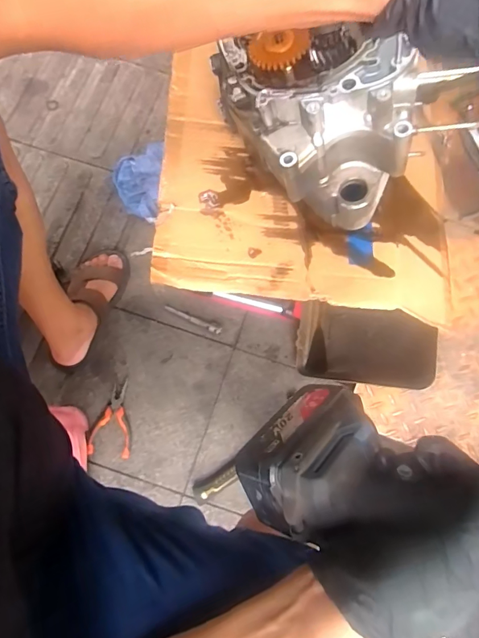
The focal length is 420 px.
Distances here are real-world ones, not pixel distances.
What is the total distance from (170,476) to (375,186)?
0.614 meters

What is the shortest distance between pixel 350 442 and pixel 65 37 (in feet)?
1.050

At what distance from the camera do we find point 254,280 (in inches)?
20.67

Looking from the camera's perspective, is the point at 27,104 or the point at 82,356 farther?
the point at 27,104

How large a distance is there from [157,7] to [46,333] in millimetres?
556

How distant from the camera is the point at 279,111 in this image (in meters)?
0.440

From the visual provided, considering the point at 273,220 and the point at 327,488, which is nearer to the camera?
the point at 327,488

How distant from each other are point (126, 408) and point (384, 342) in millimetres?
517

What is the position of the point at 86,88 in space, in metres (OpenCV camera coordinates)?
(-0.361, -0.541, 0.998)

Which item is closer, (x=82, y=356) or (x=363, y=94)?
(x=363, y=94)

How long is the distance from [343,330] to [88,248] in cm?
56.1

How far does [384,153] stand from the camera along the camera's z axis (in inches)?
17.90

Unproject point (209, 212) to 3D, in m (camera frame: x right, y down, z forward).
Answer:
(-0.039, -0.139, 0.549)

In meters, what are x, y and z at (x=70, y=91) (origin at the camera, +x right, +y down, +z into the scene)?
(-0.396, -0.533, 0.995)

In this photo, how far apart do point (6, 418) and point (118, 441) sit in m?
0.449

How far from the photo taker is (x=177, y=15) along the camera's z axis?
0.810 ft

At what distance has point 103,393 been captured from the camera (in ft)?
2.655

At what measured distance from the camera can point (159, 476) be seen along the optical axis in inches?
30.80

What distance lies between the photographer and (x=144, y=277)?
2.925 feet

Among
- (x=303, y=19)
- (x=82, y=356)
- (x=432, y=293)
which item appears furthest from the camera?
(x=82, y=356)

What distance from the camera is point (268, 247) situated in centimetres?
54.1

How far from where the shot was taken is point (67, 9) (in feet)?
0.816

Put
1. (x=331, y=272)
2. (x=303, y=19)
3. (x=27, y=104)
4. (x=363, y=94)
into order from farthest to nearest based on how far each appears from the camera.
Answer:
(x=27, y=104) > (x=331, y=272) > (x=363, y=94) > (x=303, y=19)
